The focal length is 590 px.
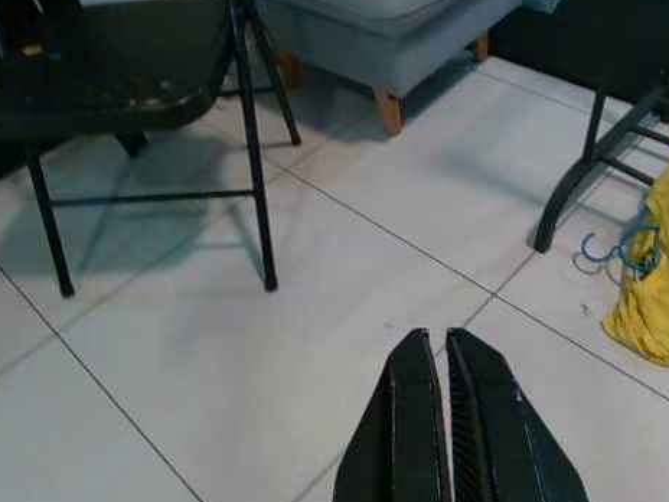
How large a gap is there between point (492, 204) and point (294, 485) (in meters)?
0.628

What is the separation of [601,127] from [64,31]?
103.1cm

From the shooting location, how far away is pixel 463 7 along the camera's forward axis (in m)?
1.163

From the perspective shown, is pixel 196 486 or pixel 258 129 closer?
pixel 196 486

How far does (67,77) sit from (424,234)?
0.630m

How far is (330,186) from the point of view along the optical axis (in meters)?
1.217

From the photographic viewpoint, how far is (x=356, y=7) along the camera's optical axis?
104.0 cm

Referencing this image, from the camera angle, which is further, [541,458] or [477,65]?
[477,65]

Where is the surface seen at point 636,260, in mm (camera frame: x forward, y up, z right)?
(928, -15, 499)

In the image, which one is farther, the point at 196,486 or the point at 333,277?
the point at 333,277

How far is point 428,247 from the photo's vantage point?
3.514 feet

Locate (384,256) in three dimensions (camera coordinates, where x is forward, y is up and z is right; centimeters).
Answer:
(107.4, -1.0, 9.4)

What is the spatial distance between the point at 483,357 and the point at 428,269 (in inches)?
37.65

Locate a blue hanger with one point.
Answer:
[625,247]

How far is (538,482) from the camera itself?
0.069 meters

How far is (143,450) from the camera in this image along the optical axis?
898 millimetres

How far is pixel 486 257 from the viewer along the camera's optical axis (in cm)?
103.6

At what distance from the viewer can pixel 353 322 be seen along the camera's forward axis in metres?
0.988
